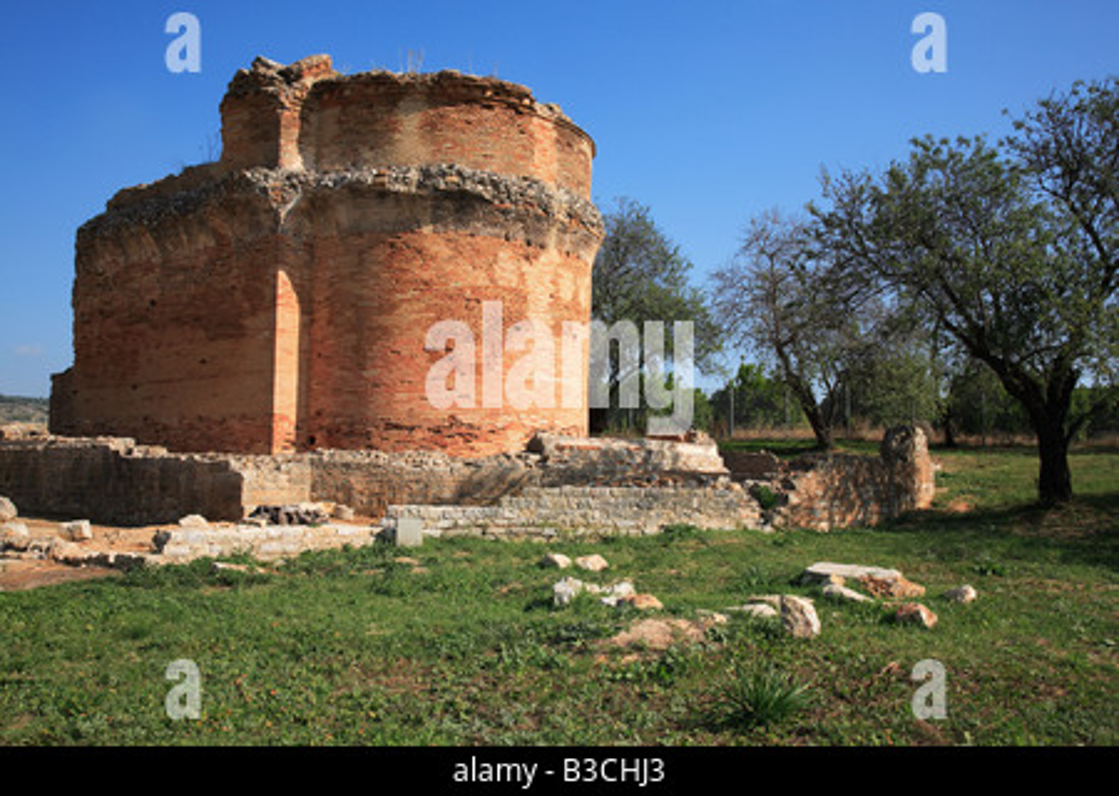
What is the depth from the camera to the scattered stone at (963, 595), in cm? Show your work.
Edges: (948, 600), (977, 589)
Real size parallel to the image plane ≈ 29.0 cm
Size in pixels = √((977 - 948)² + (600 - 589)²) = 31 px
Focal length ≈ 820 px
Depth = focal length · real size / size in pixels = 820 · 29.0 / 31 = 767.1 cm
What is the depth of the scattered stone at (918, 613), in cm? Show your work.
Edges: (895, 609), (938, 620)
Real size parallel to the image plane ≈ 35.9 cm
Size in pixels = √((938 - 895)² + (620 - 609)²) = 44 px
Depth = focal length · real size / size in pixels = 820 · 35.9 / 44 = 669.0 cm
